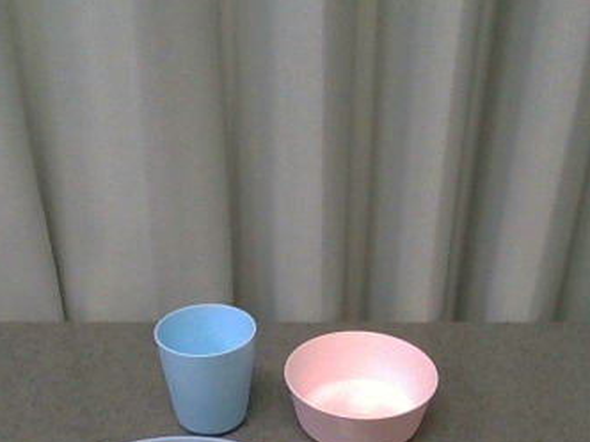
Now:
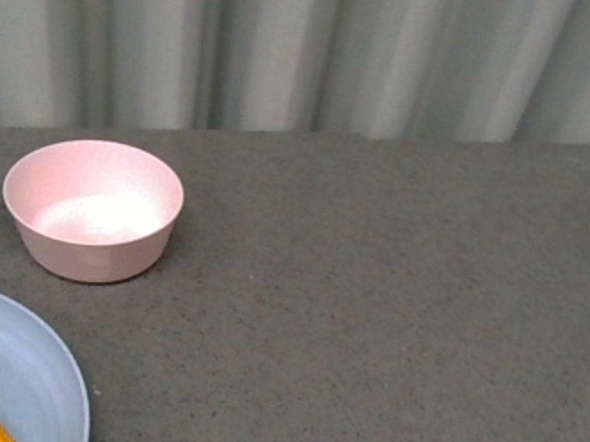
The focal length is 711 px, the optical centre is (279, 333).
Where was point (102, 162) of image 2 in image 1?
[365, 350]
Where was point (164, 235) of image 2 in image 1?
[419, 413]
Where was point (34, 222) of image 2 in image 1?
[309, 399]
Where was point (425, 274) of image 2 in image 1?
out of view
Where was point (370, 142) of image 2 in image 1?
out of view
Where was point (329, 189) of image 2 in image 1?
[577, 374]
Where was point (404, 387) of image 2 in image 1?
out of view
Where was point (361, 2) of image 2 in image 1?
out of view
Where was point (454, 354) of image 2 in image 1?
out of view
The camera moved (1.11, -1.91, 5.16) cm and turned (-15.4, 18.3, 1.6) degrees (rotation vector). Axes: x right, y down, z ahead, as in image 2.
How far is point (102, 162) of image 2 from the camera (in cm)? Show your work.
Same point in image 1: (365, 350)
Lens distortion: small
Corrected for the turn = (365, 350) rotated by (15.4, -18.3, -1.6) degrees = (131, 153)
Disparity in x = 131 − 102 = 29 px
Pixels from centre = 131 − 279 = -148 px
Depth = (focal length × move right − pixels from centre × move ahead) ÷ disparity = (711 × 1.11 − (-148) × 5.16) ÷ 29 = (789.21 − (-763.68)) ÷ 29 = 1552.89 ÷ 29 = 53.5 cm
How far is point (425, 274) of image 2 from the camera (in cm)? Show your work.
Same point in image 1: out of view, so can't triangulate
Depth by eye ≈ 55.4 cm
